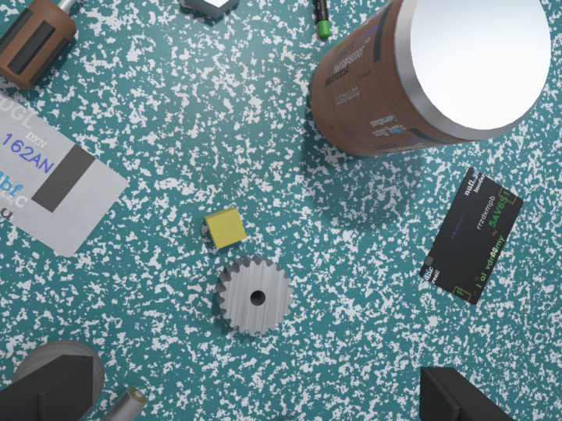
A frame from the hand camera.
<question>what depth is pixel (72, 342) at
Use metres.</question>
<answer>0.217 metres</answer>
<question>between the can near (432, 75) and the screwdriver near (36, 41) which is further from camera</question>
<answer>the screwdriver</answer>
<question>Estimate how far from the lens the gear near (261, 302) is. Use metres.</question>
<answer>0.242 metres</answer>
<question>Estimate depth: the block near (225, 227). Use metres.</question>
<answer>0.236 metres</answer>
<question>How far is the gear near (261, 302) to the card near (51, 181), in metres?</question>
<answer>0.134 metres</answer>
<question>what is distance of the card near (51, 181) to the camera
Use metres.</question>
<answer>0.228 metres</answer>
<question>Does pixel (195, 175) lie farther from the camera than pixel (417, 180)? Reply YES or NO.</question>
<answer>NO</answer>
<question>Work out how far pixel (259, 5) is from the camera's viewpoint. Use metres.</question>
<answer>0.252 metres</answer>
